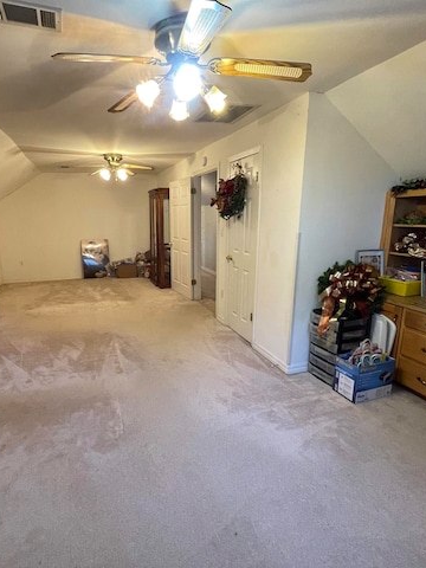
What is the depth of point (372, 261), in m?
2.807
